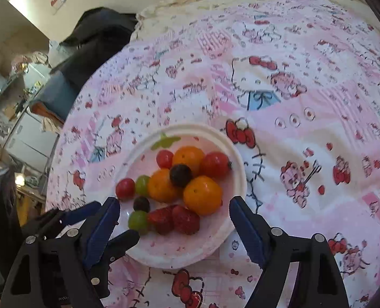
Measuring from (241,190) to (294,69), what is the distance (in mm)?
215

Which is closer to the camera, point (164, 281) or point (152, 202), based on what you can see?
point (164, 281)

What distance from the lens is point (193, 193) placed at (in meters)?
0.17

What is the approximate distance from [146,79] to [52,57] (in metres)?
0.97

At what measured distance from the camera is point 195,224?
0.552 ft

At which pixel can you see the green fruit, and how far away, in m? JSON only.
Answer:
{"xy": [138, 220], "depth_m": 0.191}

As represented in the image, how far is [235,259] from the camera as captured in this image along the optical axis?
139 millimetres

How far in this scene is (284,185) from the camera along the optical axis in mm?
159

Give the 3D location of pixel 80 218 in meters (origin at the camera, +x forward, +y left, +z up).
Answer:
(0.166, 0.138, -0.085)

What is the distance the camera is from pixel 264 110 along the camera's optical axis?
20.0cm

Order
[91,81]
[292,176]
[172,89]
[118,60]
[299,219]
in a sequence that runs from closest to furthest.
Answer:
[299,219], [292,176], [172,89], [91,81], [118,60]

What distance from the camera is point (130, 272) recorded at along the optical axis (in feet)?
0.58

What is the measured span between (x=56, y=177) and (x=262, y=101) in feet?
1.57

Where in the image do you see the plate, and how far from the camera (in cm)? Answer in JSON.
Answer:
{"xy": [240, 164], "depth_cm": 17.4}

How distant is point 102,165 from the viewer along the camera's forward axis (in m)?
0.29

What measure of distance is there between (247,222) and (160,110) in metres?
0.26

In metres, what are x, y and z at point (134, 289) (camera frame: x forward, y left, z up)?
(0.161, 0.070, -0.188)

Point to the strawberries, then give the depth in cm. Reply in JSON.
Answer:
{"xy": [185, 218], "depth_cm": 16.9}

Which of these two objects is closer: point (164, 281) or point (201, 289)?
point (201, 289)

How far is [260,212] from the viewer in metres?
0.15
